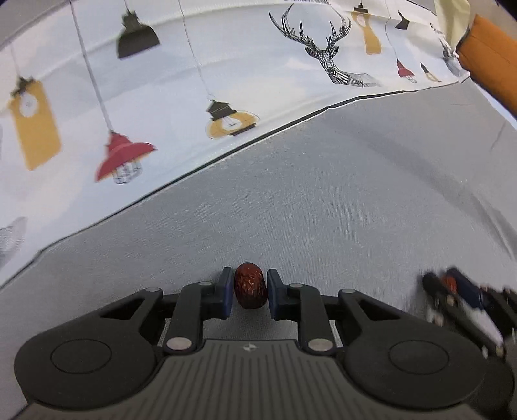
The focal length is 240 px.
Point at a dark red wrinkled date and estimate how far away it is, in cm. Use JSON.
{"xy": [250, 289], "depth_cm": 13.2}
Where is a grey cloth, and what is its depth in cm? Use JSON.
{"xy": [359, 197], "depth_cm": 21.6}
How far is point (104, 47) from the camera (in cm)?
20.1
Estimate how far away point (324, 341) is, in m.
0.061
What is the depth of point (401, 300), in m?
0.157
